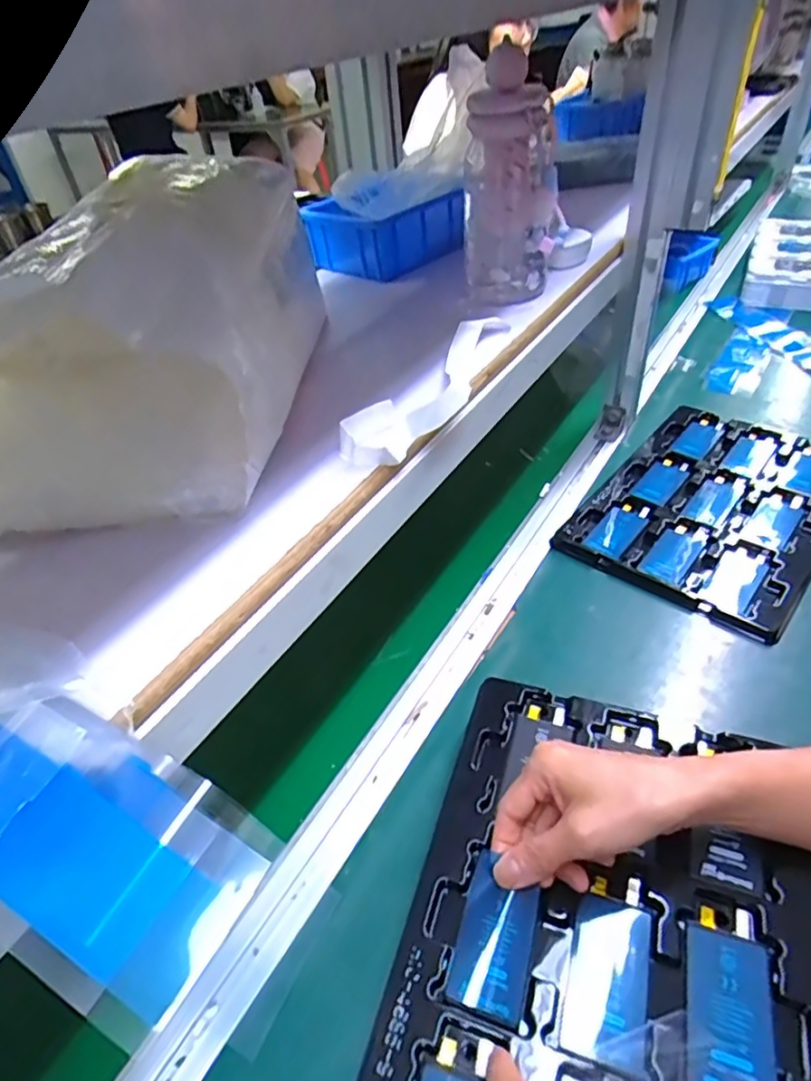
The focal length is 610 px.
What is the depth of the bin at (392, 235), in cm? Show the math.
Edges: (308, 242), (464, 230)
Real span: about 17.9 cm
Span in the image = sqrt((464 - 308)^2 + (242 - 230)^2) = 156 px
Depth = focal length * real span / span in the image = 610 * 17.9 / 156 = 70.0 cm
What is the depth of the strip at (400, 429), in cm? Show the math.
Edges: (345, 461), (509, 326)
Real span: about 16.2 cm
Span in the image = sqrt((509 - 345)^2 + (461 - 326)^2) = 212 px
Depth = focal length * real span / span in the image = 610 * 16.2 / 212 = 46.6 cm
